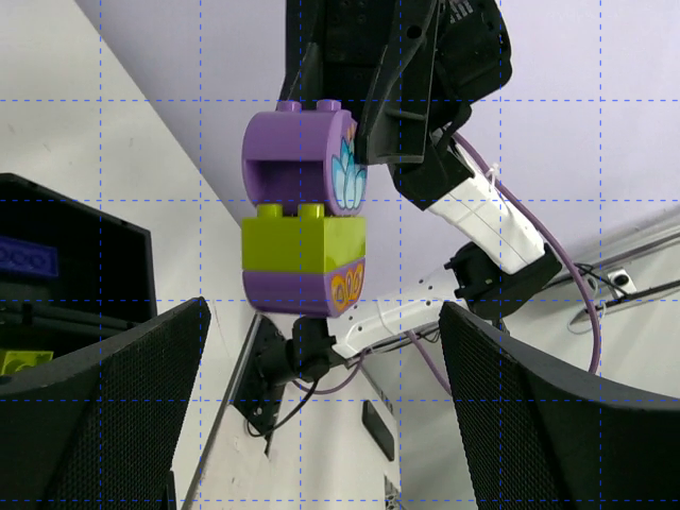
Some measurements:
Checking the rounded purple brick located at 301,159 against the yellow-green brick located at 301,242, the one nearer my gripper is the yellow-green brick.
